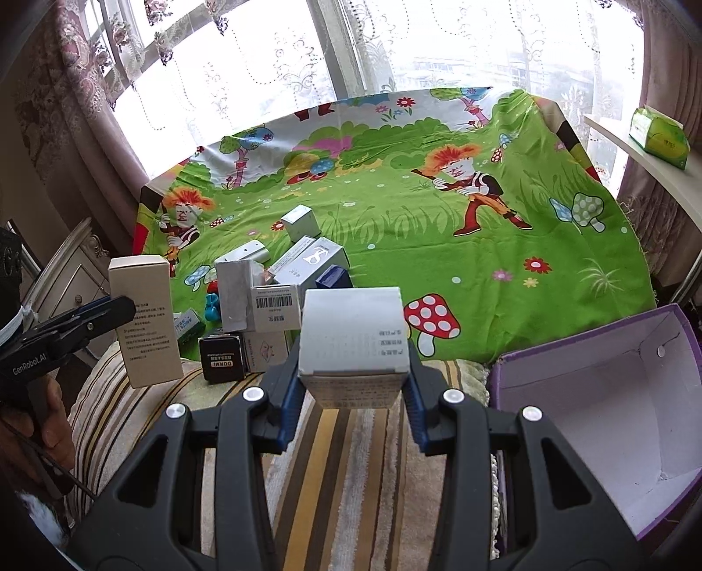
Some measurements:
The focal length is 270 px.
Input: Range to the surface at <562, 416>? Measure in centimeters. Tell me briefly.
Output: Estimated at 15.7 cm.
Input: Measure the straight-line distance from the surface at <445, 74> to the surface at <375, 418>. Measure in centimeters. Answer in a sentence.
Output: It's about 72.7 cm.
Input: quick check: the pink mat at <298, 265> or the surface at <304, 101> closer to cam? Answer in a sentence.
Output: There isn't a pink mat in this view.
Input: Where in the image can you see a squat white cardboard box?
Output: <353, 341>
